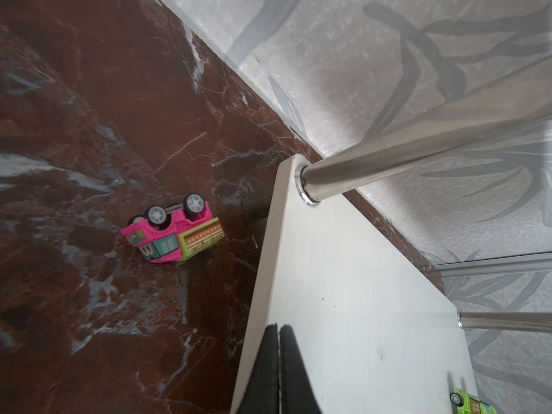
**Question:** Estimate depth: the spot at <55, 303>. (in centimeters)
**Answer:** 11.4 cm

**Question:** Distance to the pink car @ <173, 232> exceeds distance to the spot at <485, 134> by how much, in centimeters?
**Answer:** 3.1 cm

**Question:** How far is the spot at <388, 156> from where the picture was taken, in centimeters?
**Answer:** 12.8 cm

